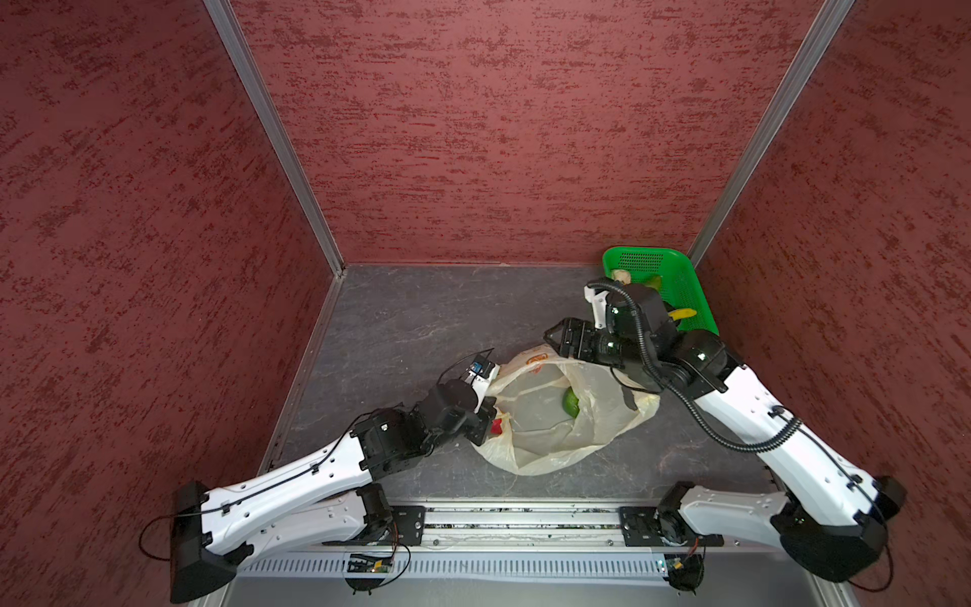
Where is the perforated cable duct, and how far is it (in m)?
(323, 566), 0.712 m
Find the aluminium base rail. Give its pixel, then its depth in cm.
(576, 526), 76.6 cm
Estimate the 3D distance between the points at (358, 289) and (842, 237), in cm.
122.0
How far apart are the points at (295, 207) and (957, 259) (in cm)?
135.7
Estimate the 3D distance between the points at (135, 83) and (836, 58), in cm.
126.7
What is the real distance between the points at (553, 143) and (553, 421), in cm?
69.4
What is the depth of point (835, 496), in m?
0.40
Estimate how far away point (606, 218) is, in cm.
112.2
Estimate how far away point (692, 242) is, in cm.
120.6
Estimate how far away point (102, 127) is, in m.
0.52
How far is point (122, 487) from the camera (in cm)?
54.8
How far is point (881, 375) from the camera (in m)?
0.64
